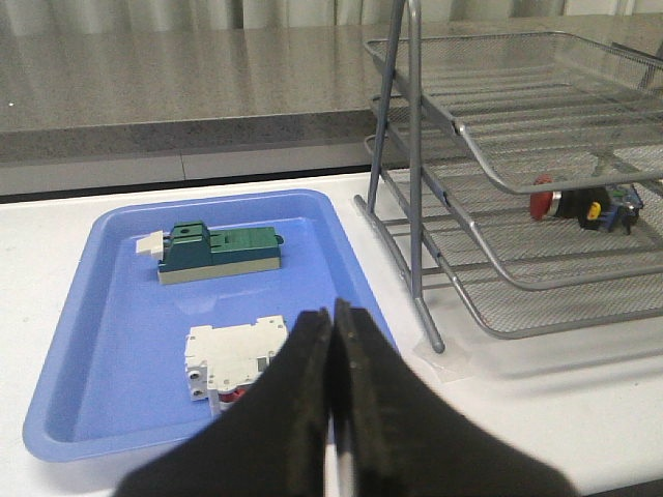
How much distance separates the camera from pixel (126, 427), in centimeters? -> About 37.0 centimeters.
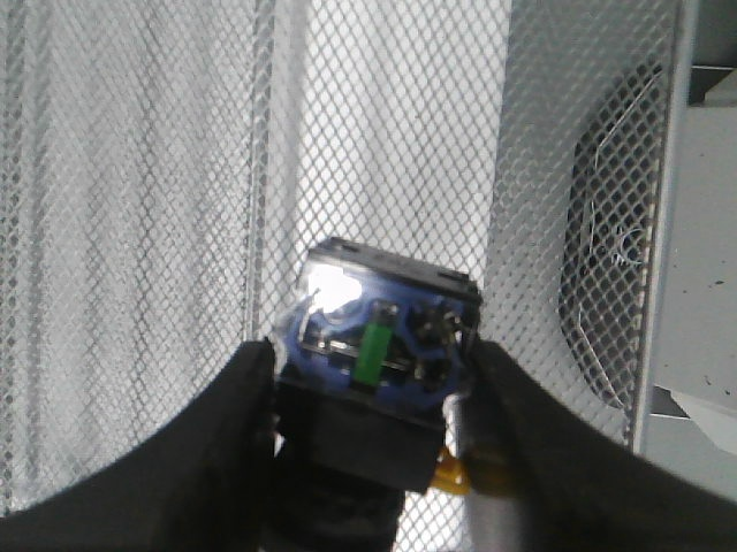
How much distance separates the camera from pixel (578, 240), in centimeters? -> About 24.8 centimeters.
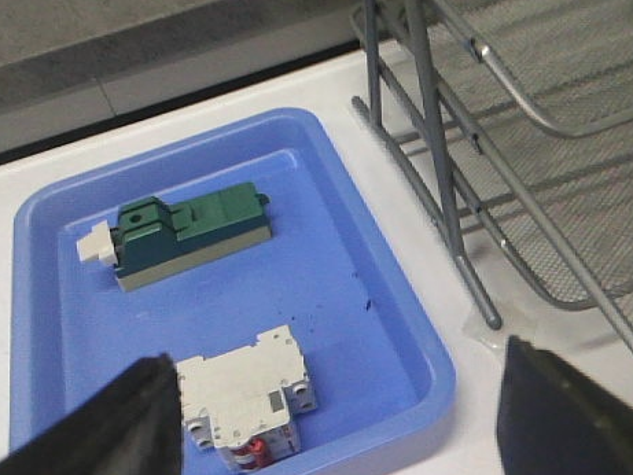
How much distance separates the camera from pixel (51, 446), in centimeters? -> About 8.1 centimeters.
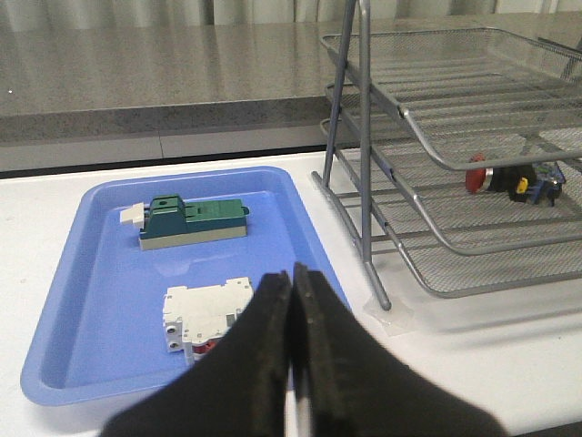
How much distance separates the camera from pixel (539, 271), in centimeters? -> About 45.0 centimeters.
